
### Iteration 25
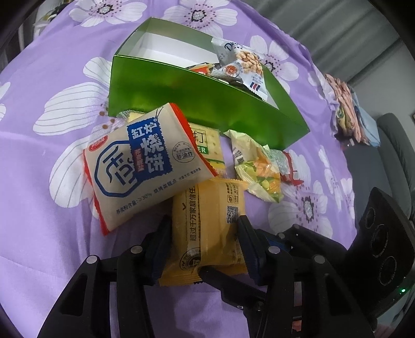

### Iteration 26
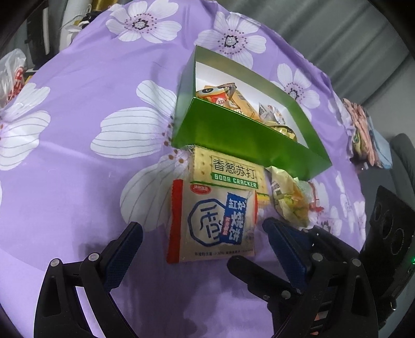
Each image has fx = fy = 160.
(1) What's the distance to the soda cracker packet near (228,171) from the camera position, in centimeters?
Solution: ~17.5 centimeters
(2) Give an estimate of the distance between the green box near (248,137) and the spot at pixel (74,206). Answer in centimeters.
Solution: ~18.4 centimeters
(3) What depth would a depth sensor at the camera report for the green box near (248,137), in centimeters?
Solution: ~16.7 centimeters
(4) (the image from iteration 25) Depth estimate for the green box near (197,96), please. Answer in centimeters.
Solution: ~13.5 centimeters
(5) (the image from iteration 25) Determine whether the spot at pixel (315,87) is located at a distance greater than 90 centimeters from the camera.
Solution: no
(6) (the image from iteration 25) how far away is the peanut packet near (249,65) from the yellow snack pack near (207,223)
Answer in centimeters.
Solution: ~16.6 centimeters
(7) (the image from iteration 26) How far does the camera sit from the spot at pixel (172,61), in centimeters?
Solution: ~27.3 centimeters
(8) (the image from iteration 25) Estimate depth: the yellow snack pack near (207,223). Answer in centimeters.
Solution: ~10.6 centimeters
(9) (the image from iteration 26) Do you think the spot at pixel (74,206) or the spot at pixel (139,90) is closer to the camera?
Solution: the spot at pixel (74,206)
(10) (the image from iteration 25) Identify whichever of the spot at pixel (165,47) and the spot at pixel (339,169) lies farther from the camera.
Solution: the spot at pixel (339,169)
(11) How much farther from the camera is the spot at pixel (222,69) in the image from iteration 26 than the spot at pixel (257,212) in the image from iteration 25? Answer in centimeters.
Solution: 8.9 centimeters
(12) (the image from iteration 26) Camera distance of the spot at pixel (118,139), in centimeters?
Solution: ~14.7 centimeters
